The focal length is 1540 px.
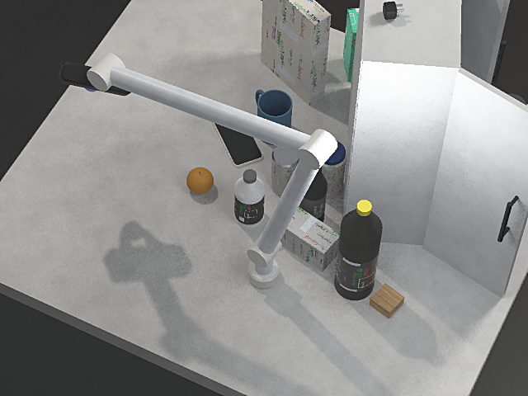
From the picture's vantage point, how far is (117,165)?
359.0 cm

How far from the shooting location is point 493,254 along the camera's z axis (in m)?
3.308

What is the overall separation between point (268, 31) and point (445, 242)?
675mm

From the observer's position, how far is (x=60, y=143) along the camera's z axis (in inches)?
142.59

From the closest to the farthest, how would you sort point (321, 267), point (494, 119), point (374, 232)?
point (494, 119) < point (374, 232) < point (321, 267)

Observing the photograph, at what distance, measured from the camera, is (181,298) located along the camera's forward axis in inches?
133.65

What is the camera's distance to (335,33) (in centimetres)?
382.4

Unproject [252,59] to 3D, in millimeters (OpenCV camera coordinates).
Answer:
(-29, -337, 3772)

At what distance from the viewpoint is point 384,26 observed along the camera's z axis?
9.872 ft

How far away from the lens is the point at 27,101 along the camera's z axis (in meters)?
4.441

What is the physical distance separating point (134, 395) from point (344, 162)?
2.401 ft

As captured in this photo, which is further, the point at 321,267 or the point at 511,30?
the point at 511,30

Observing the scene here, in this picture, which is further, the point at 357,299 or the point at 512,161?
the point at 357,299

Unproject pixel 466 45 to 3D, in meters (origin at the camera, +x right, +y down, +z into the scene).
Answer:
(0.447, -0.336, 3.407)

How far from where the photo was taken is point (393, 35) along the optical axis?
2997 mm

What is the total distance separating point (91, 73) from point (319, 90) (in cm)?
78.9

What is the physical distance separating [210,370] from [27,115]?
4.543ft
